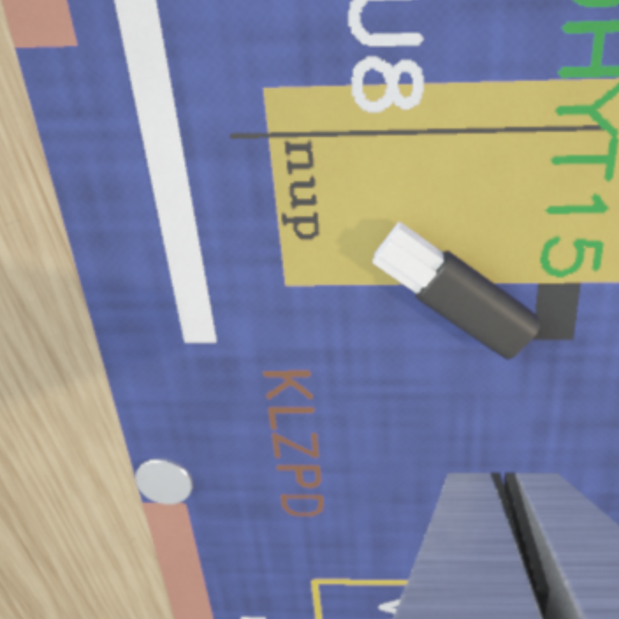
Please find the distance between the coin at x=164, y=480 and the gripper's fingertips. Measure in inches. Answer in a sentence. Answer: The distance separating the coin at x=164, y=480 from the fingertips is 5.5 in.
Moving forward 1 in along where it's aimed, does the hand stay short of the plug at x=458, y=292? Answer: Yes.
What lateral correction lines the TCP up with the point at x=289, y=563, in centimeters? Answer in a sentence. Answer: The side-to-side move that centers the gripper on the point at x=289, y=563 is 5.6 cm left.
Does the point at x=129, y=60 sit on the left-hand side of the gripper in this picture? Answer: Yes.
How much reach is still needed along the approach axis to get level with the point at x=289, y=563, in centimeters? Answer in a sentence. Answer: Along the gripper's pointing direction, the point at x=289, y=563 lies ahead of the fingertips by 7.8 cm.
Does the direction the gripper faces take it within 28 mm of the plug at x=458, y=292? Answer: Yes.
